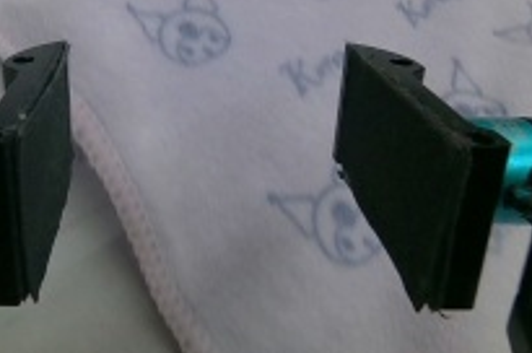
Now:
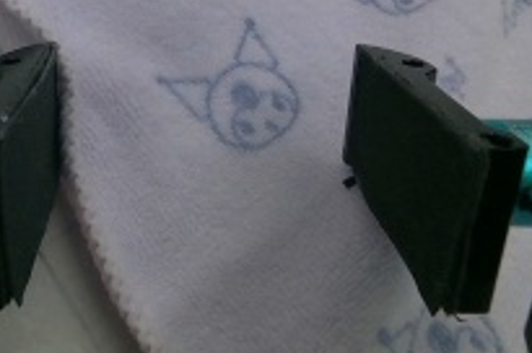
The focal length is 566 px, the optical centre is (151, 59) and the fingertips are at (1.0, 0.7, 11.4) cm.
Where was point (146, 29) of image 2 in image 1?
[258, 148]
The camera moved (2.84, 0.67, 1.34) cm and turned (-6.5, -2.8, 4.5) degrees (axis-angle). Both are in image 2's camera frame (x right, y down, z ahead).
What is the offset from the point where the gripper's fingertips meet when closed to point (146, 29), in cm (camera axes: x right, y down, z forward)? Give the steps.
Match in image 1: (258, 148)
Lens distortion: small
With the camera's turn undone = (258, 148) rotated by (6.5, 2.8, -4.5) degrees = (290, 74)
Shift in x = 290 - 146 = 144 px
Pixels from centre = 290 - 151 = 139 px
Depth = (focal length · move right - pixels from centre · move ahead) / shift = (566 · 2.84 - 139 · 1.34) / 144 = (1607.44 - 186.26) / 144 = 1421.18 / 144 = 9.9 cm
Right of the camera = (x - centre x) · depth / focal length = (146 - 151) · 9.9 / 566 = -0.1 cm
Down from the camera = (y - centre y) · depth / focal length = (29 - 59) · 9.9 / 566 = -0.5 cm
Offset = (right, down, depth) - fingertips = (-0.1, -0.5, 9.9) - (1.0, 0.7, 11.4) = (-1.1, -1.2, -1.5) cm
Between the fingers? maybe
